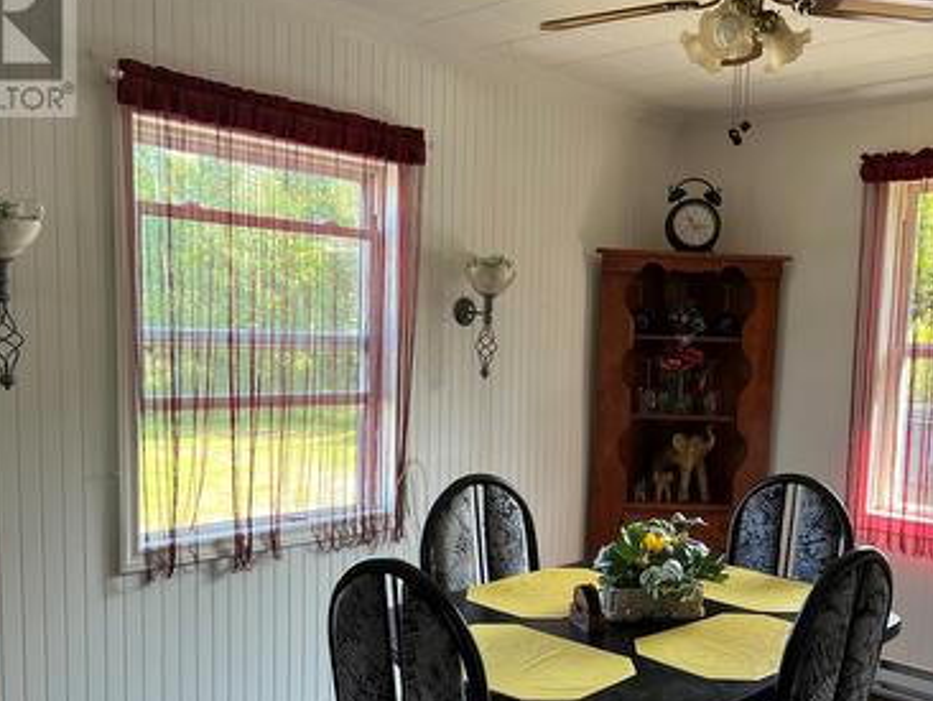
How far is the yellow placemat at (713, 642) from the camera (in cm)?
216.2
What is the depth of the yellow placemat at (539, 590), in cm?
254.9
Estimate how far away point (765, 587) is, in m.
2.64
